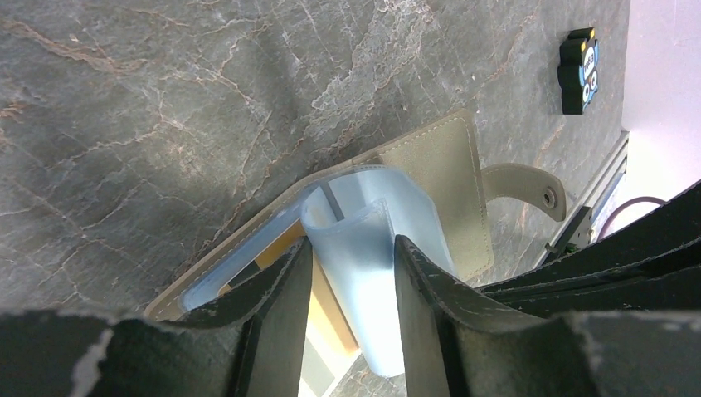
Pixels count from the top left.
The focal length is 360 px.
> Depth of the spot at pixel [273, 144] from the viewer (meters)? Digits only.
0.147
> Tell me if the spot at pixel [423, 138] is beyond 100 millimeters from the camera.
Yes
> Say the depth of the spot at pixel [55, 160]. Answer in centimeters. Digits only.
10.2
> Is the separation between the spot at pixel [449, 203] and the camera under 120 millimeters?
No
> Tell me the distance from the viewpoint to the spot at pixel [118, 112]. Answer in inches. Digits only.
4.3
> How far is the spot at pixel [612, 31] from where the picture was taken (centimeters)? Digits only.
42.4
